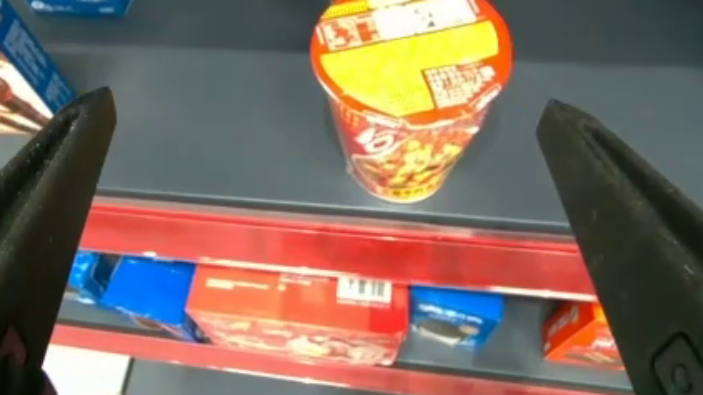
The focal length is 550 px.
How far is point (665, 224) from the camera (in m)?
0.087
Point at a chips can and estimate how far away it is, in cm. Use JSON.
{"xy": [410, 50], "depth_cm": 25.7}
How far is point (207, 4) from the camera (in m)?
0.456
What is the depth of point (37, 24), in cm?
46.1
